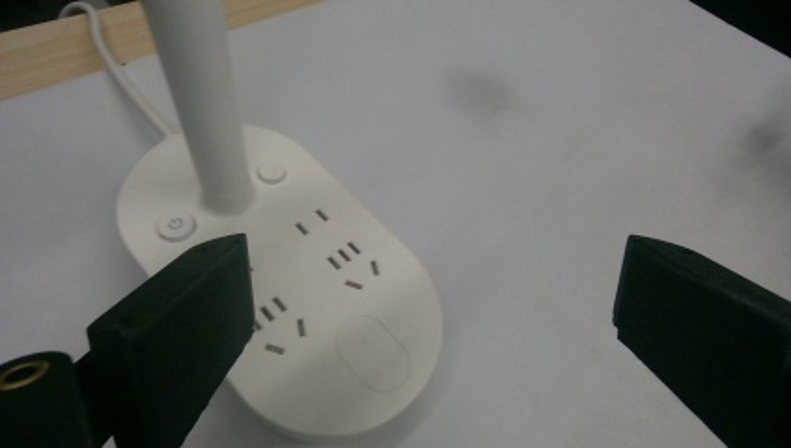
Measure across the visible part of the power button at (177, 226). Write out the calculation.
Physical size ≈ 1.6 cm
Endpoints: (157, 226), (194, 226)
Apparent size = 194 - 157 = 37 px
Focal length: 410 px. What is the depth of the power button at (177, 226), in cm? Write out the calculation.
Distance = focal length · physical size / apparent size = 410 · 1.6 / 37 = 17.7 cm
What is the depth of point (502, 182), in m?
0.280
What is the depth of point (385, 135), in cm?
28.3
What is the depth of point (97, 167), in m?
0.227
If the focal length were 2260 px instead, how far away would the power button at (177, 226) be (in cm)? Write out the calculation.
Distance = focal length · physical size / apparent size = 2260 · 1.6 / 37 = 97.7 cm
